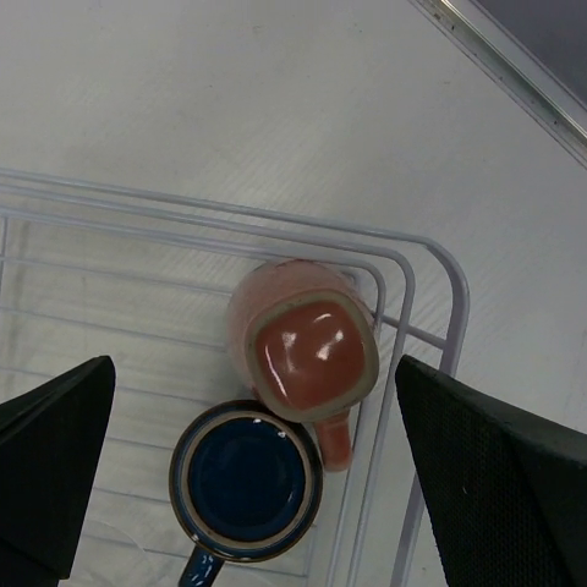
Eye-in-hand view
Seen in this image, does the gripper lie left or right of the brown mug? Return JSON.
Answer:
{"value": "left"}
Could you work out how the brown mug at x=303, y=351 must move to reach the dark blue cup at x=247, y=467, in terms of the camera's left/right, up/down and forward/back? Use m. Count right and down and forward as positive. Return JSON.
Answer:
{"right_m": -0.019, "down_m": 0.046, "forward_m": 0.021}
